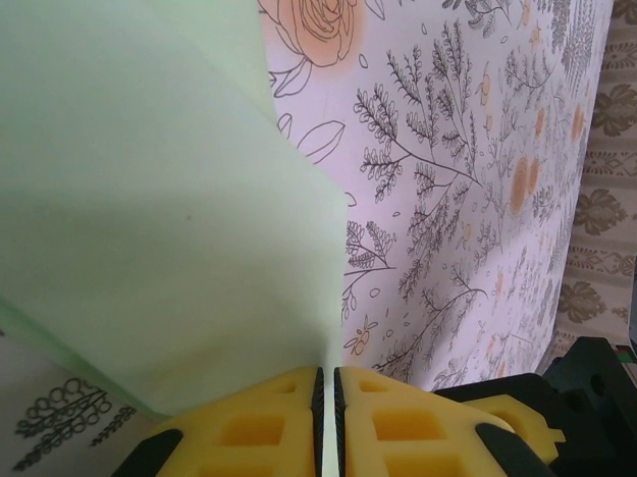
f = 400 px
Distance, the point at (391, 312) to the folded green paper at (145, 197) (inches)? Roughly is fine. Around 4 inches.
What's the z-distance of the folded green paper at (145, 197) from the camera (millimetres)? Roughly 61 millimetres.
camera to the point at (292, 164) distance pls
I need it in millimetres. It's about 87 millimetres away.
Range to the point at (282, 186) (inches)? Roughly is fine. It's roughly 3 inches from the lens.
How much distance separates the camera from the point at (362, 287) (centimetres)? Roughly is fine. 13 centimetres, roughly.
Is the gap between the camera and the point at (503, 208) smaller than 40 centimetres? Yep
